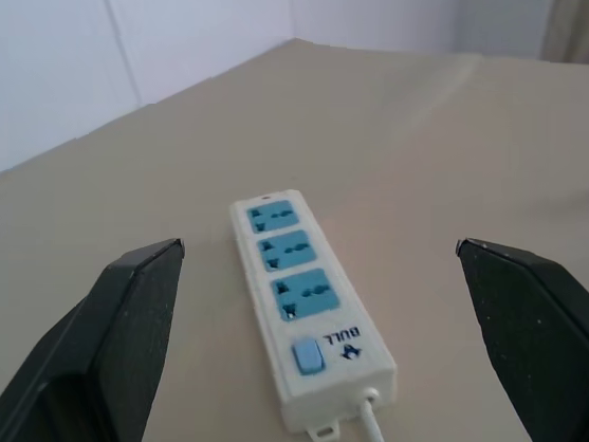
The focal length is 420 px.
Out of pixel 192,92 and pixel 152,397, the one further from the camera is pixel 192,92.
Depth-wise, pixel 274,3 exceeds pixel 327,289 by 0.53 m.
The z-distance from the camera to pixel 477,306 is 0.10 m.
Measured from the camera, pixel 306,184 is 0.40 m away.
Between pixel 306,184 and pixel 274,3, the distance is 0.52 m.
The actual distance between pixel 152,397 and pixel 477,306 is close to 0.07 m.
